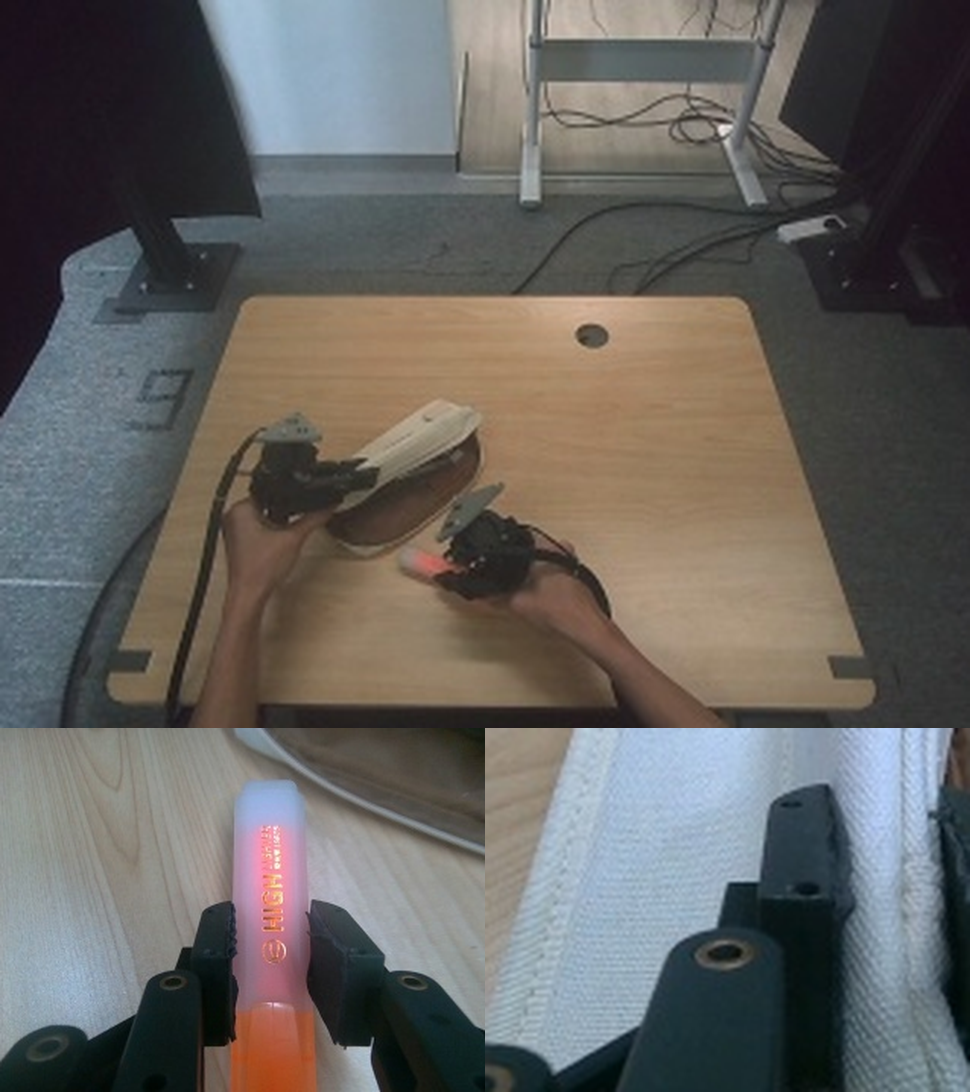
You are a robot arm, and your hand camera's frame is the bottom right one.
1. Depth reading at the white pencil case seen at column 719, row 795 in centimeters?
19
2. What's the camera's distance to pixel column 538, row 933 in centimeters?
17
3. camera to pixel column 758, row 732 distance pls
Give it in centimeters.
20
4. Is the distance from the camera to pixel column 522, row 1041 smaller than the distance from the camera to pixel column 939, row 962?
No
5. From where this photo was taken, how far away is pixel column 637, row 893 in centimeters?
18
